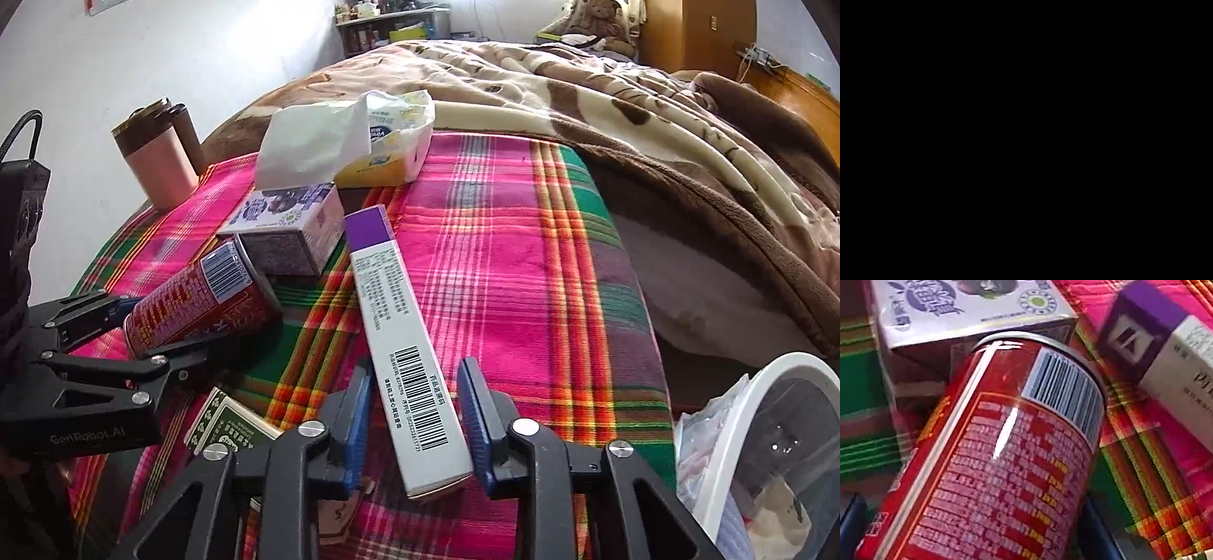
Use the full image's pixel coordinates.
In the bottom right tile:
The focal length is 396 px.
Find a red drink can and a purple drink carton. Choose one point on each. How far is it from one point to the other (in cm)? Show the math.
Red drink can: pixel (994, 486), depth ≈ 8.8 cm
Purple drink carton: pixel (968, 313), depth ≈ 13.7 cm
Offset in the image plane ≈ 5.0 cm
Depth offset = 13.7 − 8.8 = 4.9 cm
Distance = √(offset in the image plane² + depth offset²) = √(5.0² + 4.9²) = 7.0 cm
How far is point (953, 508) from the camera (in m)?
0.085
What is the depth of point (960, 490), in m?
0.088
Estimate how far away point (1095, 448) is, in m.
0.108
